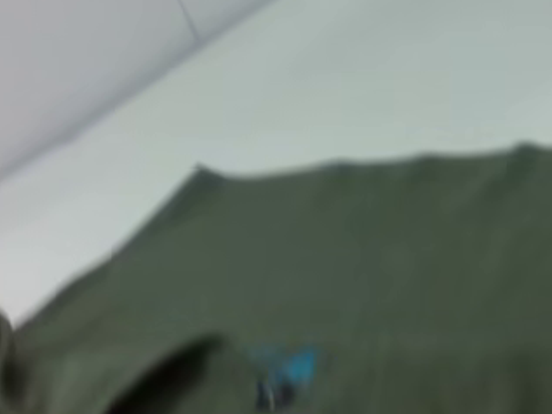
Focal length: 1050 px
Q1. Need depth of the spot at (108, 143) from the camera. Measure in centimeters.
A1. 99.4 cm

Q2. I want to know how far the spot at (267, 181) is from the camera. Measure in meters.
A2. 0.710 m

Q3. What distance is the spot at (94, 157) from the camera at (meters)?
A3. 0.970 m

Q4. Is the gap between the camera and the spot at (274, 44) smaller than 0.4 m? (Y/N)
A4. N

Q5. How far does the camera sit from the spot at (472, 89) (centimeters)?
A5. 69.3 cm

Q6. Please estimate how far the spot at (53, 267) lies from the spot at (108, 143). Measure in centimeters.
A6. 26.5 cm

